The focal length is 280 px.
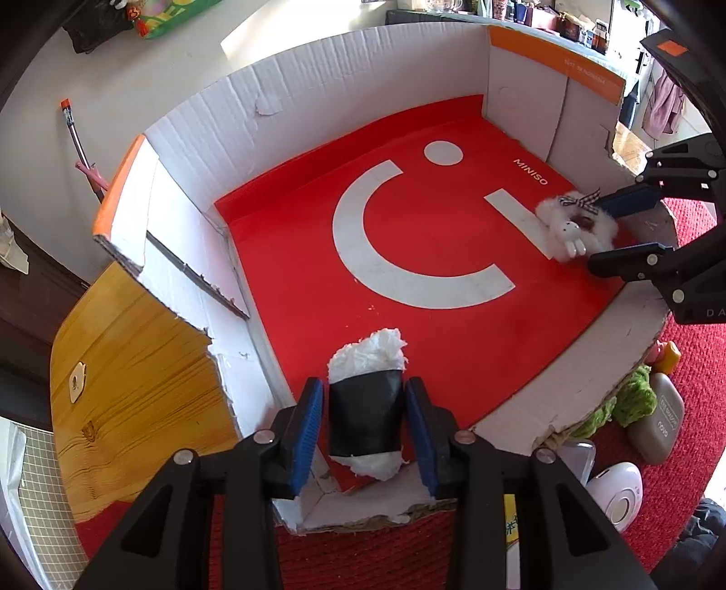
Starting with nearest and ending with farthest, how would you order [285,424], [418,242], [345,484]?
[285,424], [345,484], [418,242]

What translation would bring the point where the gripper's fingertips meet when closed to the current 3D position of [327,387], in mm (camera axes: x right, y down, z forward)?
(-16, -1, 11)

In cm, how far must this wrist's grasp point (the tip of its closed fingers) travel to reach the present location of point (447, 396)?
4.2

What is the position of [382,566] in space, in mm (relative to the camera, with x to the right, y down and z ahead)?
(12, 126, 106)

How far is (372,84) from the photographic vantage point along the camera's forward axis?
147mm

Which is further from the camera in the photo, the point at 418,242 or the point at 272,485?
the point at 418,242

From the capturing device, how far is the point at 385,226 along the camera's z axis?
17.0cm

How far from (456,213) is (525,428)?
0.432ft

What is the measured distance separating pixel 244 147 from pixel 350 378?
0.163 m

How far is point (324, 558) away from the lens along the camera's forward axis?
0.112 m

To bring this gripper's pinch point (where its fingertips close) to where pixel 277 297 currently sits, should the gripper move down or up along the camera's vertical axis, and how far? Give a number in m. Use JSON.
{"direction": "up", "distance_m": 0.050}

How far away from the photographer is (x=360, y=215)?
0.577 feet

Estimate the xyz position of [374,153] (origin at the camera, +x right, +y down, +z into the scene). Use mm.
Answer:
(11, -130, 194)

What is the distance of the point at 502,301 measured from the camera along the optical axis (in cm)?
14.2

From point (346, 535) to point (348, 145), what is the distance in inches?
9.85

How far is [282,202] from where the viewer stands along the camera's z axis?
193 mm

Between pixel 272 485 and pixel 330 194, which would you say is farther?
pixel 330 194

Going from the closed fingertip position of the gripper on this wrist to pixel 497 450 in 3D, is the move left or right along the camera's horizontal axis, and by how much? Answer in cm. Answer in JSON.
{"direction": "right", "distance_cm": 4.2}

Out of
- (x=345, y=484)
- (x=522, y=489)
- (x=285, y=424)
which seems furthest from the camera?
(x=345, y=484)

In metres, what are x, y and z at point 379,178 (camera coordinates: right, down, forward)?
(0.013, -0.102, 0.184)

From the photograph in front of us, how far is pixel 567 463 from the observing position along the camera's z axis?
0.317 ft

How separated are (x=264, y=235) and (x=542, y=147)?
0.235 meters

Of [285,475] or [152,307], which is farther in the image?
[152,307]

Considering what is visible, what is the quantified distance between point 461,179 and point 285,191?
0.422 feet

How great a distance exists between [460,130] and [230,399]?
0.825 ft

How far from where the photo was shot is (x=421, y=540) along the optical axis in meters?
0.109

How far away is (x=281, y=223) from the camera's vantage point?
185 millimetres
